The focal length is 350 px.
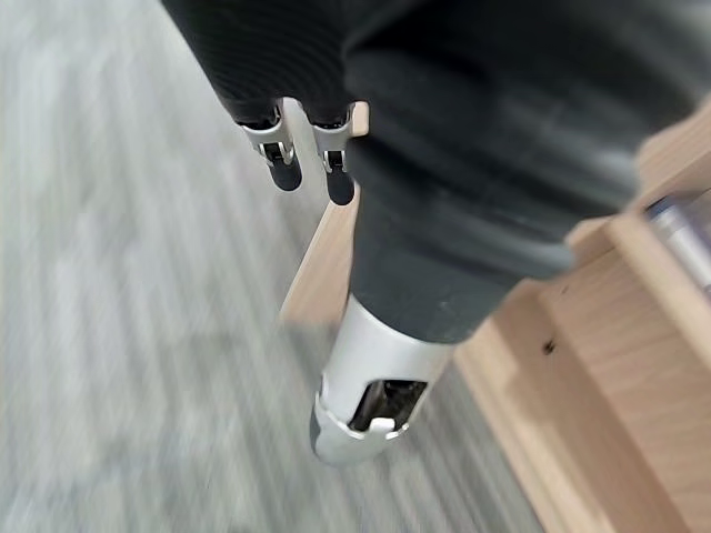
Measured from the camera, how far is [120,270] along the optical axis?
0.62m

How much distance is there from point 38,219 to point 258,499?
611 millimetres

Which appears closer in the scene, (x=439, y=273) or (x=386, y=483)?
(x=439, y=273)

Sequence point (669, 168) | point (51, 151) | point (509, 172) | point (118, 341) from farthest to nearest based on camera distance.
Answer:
point (51, 151), point (118, 341), point (669, 168), point (509, 172)

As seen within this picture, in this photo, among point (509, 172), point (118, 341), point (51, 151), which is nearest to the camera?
point (509, 172)

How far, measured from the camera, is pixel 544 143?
5.0cm

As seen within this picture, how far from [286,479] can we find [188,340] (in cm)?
28.4

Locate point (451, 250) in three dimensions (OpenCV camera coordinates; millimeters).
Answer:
(16, -6, 63)

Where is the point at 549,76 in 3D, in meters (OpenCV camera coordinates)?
(0.025, -0.028, 0.046)

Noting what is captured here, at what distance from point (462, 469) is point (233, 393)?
0.46 metres

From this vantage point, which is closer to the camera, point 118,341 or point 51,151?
point 118,341

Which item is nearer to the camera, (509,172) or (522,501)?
(509,172)

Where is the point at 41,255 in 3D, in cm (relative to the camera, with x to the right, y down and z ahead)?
(-53.8, -4.8, 58.9)

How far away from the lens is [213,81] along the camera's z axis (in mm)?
97

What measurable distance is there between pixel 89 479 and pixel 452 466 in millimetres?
589

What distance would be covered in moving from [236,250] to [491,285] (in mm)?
729

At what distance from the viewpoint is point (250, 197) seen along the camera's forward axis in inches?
32.21

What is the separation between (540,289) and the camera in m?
0.91

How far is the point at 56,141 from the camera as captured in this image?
708 mm

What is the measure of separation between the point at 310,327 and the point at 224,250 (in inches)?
9.40

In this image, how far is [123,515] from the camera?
467mm

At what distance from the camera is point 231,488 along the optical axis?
527 millimetres

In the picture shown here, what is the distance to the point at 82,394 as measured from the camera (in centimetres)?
51.5
